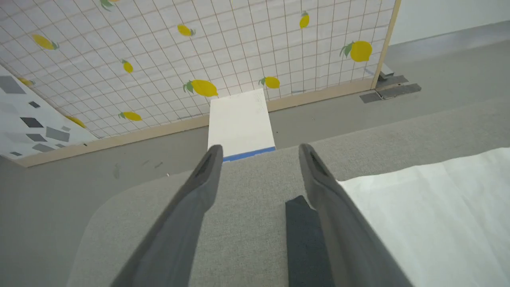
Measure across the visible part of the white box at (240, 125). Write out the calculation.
Actual span ≈ 22.3 cm
Edge pixels: (208, 133), (269, 119)
Span in the image = √((269 - 208)² + (133 - 119)²) = 63 px
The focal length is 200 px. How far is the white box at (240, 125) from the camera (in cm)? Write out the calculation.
Depth = focal length × actual span / span in the image = 200 × 22.3 / 63 = 70.8 cm
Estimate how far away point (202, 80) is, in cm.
73.7
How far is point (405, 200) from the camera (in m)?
0.237
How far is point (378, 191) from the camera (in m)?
0.251
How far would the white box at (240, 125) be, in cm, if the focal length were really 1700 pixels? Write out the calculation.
Depth = focal length × actual span / span in the image = 1700 × 22.3 / 63 = 601.7 cm
